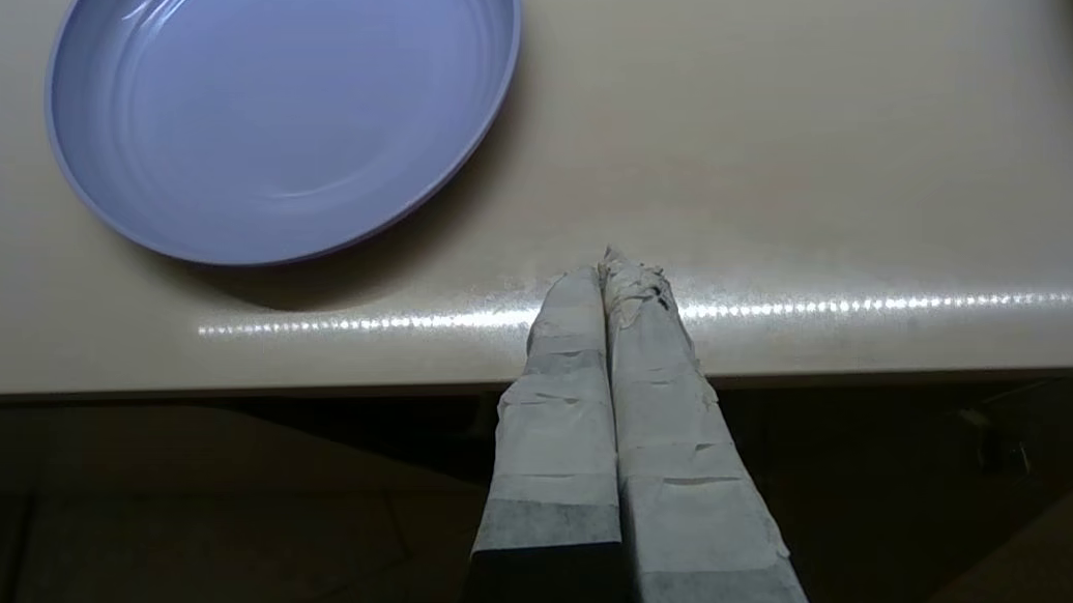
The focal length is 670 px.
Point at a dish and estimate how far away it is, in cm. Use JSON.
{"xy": [281, 101], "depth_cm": 28.6}
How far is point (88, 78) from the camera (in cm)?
28.4
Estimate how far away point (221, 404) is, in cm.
26.9
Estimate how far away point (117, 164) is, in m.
0.277
